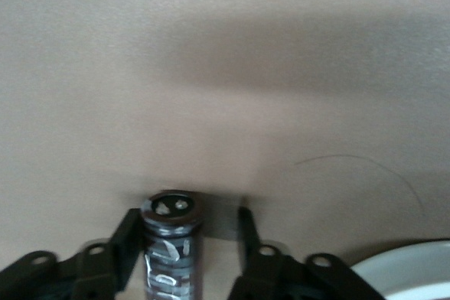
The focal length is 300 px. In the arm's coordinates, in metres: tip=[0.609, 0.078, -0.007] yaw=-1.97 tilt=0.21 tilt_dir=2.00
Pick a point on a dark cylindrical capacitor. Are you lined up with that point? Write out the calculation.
Dark cylindrical capacitor: pixel (171, 213)
Spot straight below the gripper: (188, 234)
Offset right in the picture ≈ -0.003 m
Offset up in the picture ≈ 0.026 m
Picture right, in the arm's axes = (cos(yaw), sin(yaw)) = (cos(-1.97), sin(-1.97)) = (-0.389, -0.921)
Picture up, in the arm's axes = (-sin(yaw), cos(yaw)) = (0.921, -0.389)
Move = offset right * picture right + offset up * picture up = -0.003 * (-0.389, -0.921) + 0.026 * (0.921, -0.389) = (0.025, -0.007) m
New position = tip + move = (0.609, 0.078) + (0.025, -0.007) = (0.634, 0.071) m
Length of the move = sqrt(0.025^2 + (-0.007)^2) = 0.026 m
Lined up (within 0.02 m)? 0.026 >= 0.02, so no
